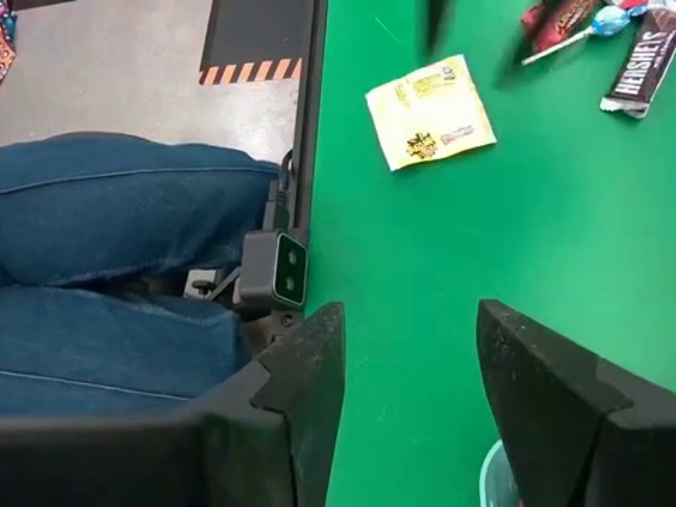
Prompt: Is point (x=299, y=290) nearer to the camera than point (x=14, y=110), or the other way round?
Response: Closer: point (x=299, y=290)

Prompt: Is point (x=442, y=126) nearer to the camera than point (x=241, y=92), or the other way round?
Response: Closer: point (x=442, y=126)

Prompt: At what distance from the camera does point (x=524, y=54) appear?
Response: The camera is 33.6 cm from point (x=524, y=54).

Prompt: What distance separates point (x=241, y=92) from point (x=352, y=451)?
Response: 126.1 cm or so.

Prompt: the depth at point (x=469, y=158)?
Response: 32.6 cm.

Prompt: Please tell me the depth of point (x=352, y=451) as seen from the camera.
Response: About 29.4 cm from the camera.

